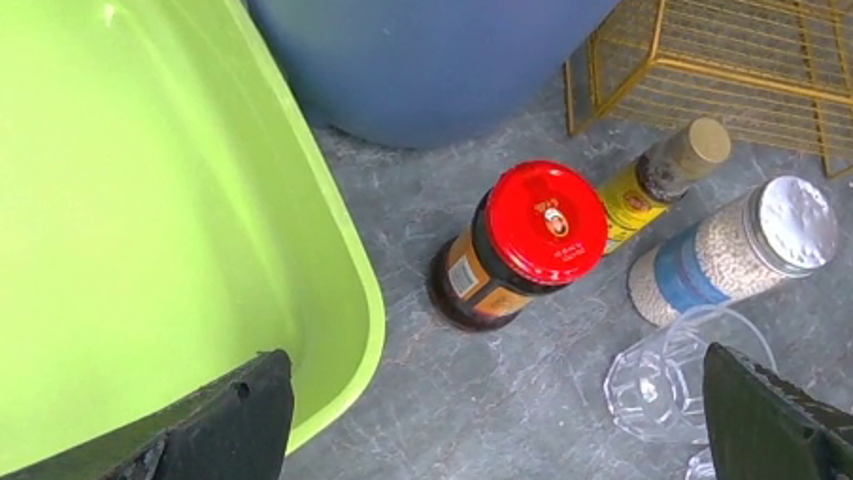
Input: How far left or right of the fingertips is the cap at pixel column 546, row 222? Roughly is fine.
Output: 24mm to the right.
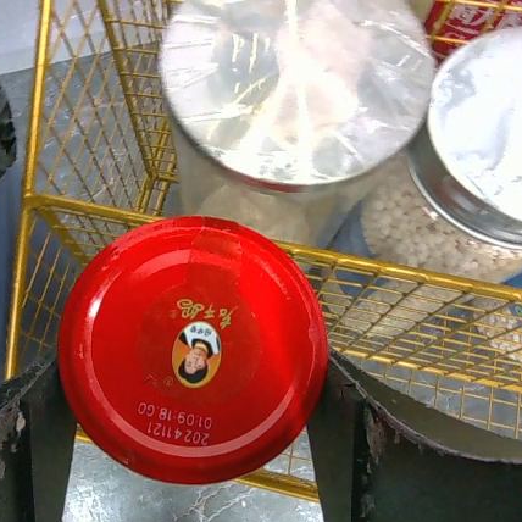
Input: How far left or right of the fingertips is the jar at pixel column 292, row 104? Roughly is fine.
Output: 25mm to the right.
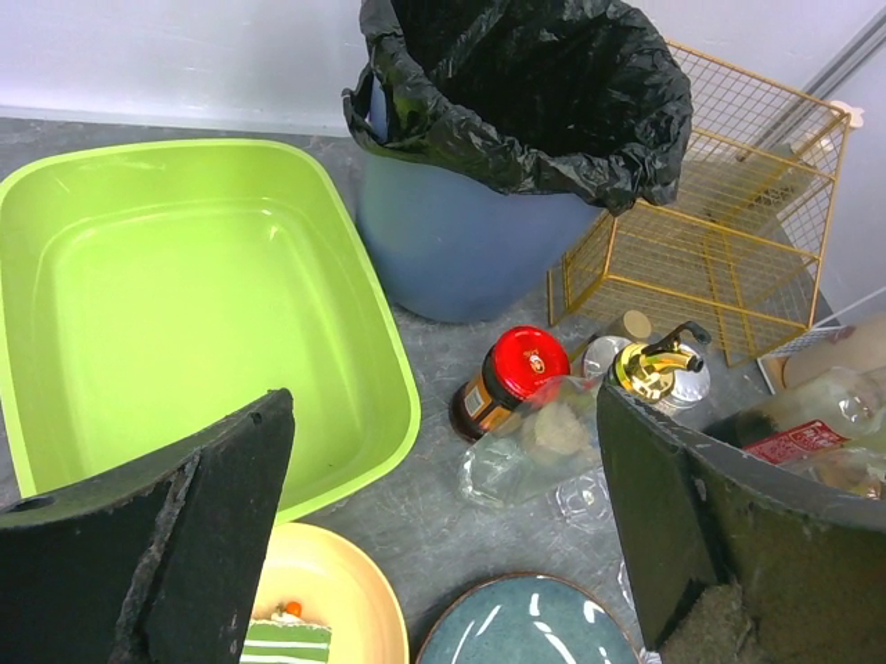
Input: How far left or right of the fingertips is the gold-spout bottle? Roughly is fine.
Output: 108mm to the right.
